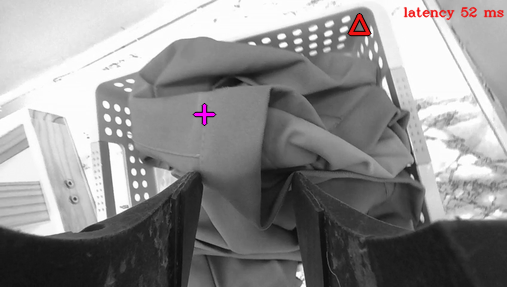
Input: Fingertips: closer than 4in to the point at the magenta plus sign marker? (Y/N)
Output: Y
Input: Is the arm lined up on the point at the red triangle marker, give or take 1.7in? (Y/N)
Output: N
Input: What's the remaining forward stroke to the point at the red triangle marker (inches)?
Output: 6.4in
